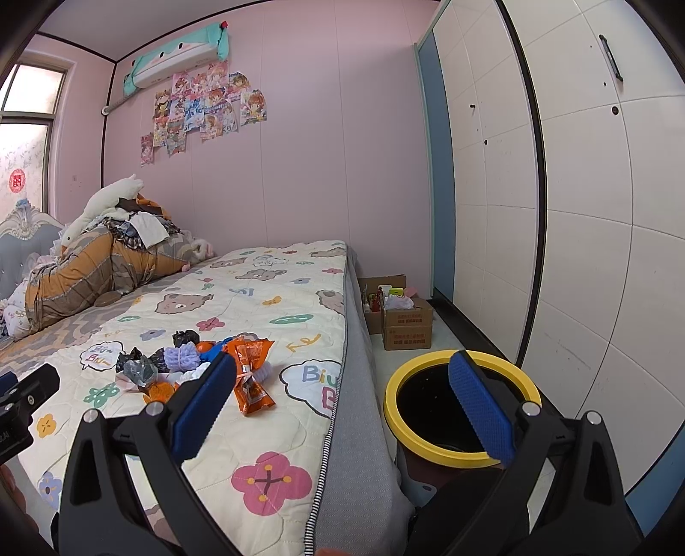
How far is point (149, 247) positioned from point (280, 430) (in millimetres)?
1439

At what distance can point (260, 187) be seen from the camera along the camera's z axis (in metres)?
1.779

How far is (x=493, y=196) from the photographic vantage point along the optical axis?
100.3 centimetres

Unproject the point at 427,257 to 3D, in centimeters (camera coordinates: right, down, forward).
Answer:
(64.1, -15.9, 193.9)

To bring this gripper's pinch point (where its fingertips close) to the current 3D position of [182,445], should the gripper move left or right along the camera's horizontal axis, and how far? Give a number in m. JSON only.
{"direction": "left", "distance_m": 0.051}

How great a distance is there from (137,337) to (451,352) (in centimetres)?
78.7

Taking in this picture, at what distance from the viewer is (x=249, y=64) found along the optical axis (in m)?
1.461

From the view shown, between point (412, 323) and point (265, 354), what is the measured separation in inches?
47.20

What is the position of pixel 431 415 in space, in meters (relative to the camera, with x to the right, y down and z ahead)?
(0.194, 0.304, 0.503)

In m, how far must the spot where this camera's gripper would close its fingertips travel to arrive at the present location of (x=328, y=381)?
0.308

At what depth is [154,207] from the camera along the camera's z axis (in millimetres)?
1449

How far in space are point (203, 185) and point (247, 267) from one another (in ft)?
3.267

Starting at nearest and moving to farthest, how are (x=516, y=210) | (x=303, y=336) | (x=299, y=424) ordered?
1. (x=299, y=424)
2. (x=303, y=336)
3. (x=516, y=210)

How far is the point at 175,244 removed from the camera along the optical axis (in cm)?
140.4

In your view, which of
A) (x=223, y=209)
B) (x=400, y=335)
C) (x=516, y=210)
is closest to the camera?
(x=516, y=210)

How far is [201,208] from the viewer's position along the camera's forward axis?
179.9 cm

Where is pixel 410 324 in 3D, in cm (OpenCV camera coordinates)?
(38.0, 26.4, 145.1)

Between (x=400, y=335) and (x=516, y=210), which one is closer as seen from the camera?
(x=516, y=210)

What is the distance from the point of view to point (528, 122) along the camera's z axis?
644 mm

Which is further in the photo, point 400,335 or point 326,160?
point 326,160

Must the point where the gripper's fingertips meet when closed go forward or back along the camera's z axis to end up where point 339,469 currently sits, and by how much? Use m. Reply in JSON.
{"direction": "forward", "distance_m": 0.125}

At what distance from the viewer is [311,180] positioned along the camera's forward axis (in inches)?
69.73

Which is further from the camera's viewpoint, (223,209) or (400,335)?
(223,209)

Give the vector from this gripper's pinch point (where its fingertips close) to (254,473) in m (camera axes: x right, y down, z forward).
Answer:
(-0.100, 0.179, 0.088)

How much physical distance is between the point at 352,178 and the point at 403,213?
0.451 metres

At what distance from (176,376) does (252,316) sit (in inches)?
12.76

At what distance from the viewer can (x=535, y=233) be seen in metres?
0.753
